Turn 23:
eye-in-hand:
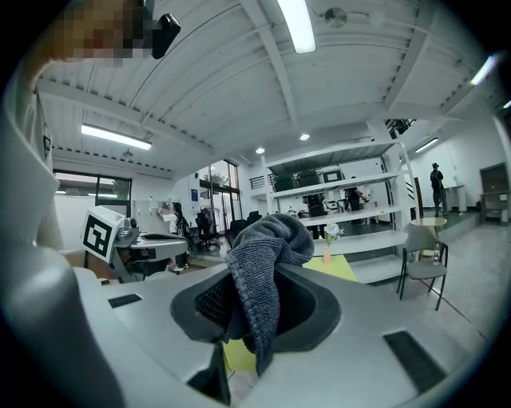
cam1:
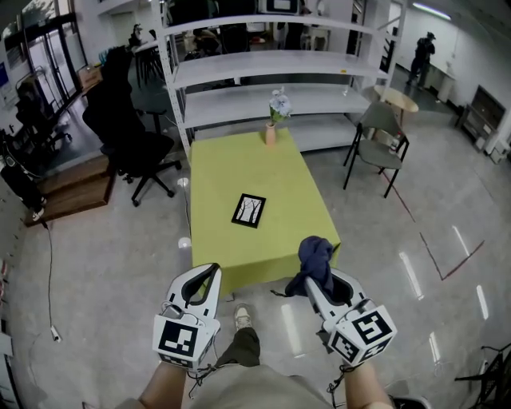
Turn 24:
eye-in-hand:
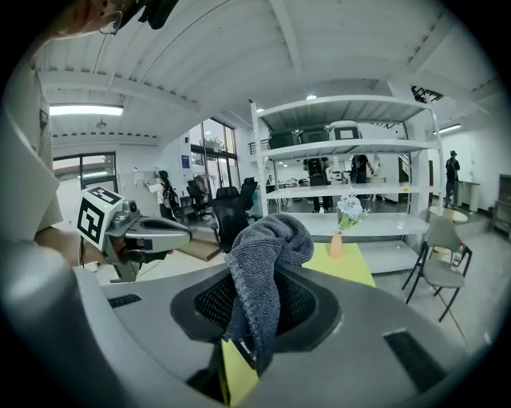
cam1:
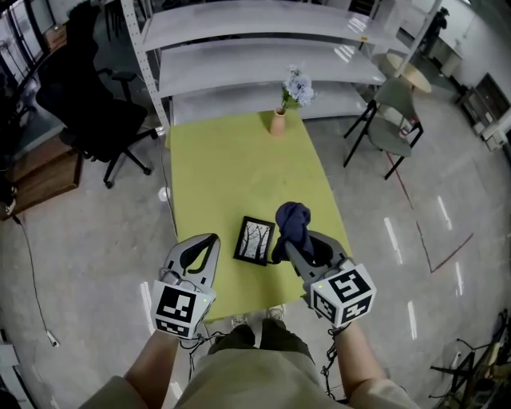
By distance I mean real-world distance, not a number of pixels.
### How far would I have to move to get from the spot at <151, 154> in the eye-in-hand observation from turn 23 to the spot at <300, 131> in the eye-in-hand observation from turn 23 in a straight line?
Measured point to point, the spot at <151, 154> in the eye-in-hand observation from turn 23 and the spot at <300, 131> in the eye-in-hand observation from turn 23 are 3.46 m apart.

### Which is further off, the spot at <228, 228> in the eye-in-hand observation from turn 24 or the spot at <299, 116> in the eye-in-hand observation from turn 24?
Between the spot at <228, 228> in the eye-in-hand observation from turn 24 and the spot at <299, 116> in the eye-in-hand observation from turn 24, the more distant from the lens is the spot at <228, 228> in the eye-in-hand observation from turn 24.

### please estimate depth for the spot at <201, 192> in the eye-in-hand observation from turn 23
In camera coordinates, the spot at <201, 192> in the eye-in-hand observation from turn 23 has a depth of 4.92 m.

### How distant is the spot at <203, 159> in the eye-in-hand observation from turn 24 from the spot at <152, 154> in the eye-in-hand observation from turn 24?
In the real scene, the spot at <152, 154> in the eye-in-hand observation from turn 24 and the spot at <203, 159> in the eye-in-hand observation from turn 24 are separated by 2.22 m, point to point.

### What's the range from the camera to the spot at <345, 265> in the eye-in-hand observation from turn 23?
The distance between the camera and the spot at <345, 265> in the eye-in-hand observation from turn 23 comes out to 0.67 m.

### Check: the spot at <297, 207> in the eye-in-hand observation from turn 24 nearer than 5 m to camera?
yes

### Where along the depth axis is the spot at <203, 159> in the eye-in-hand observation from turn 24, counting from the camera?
In camera coordinates, the spot at <203, 159> in the eye-in-hand observation from turn 24 has a depth of 4.76 m.

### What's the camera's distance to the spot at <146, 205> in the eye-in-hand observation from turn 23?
The spot at <146, 205> in the eye-in-hand observation from turn 23 lies at roughly 2.43 m from the camera.

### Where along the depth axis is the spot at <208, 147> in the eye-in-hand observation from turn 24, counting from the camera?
The distance between the camera and the spot at <208, 147> in the eye-in-hand observation from turn 24 comes out to 4.99 m.

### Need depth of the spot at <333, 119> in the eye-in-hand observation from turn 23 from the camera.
The depth of the spot at <333, 119> in the eye-in-hand observation from turn 23 is 1.74 m.

